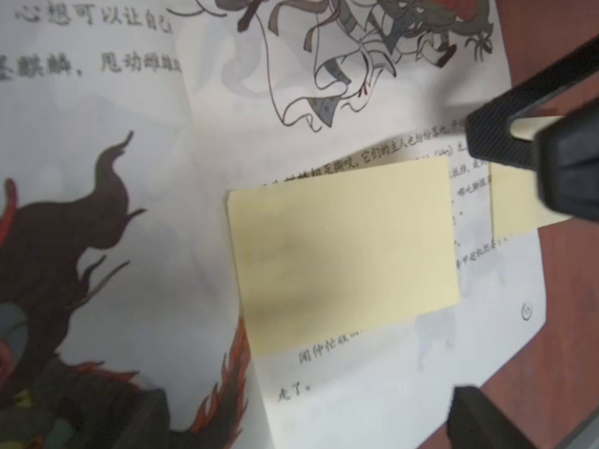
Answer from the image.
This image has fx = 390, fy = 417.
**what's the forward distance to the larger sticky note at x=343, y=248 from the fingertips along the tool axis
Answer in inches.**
Approximately 1.9 in.

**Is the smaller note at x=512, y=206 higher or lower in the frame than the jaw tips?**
In the frame, the smaller note at x=512, y=206 appears higher than the jaw tips.

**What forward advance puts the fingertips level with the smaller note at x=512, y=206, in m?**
Looks like 0.100 m.

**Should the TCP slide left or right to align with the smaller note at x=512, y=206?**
It's right for the smaller note at x=512, y=206.

